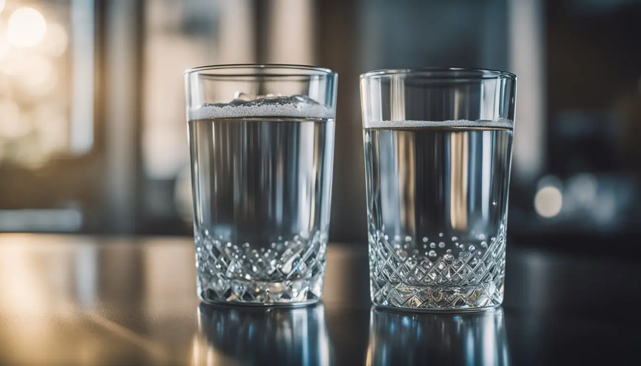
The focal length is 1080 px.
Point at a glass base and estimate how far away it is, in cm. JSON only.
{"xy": [439, 297], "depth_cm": 55.6}
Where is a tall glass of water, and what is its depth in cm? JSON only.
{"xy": [438, 186], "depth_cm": 55.8}
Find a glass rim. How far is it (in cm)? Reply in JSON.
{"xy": [442, 74], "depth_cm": 55.8}
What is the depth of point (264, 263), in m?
0.585
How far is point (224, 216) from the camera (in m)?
0.593
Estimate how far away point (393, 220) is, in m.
0.566
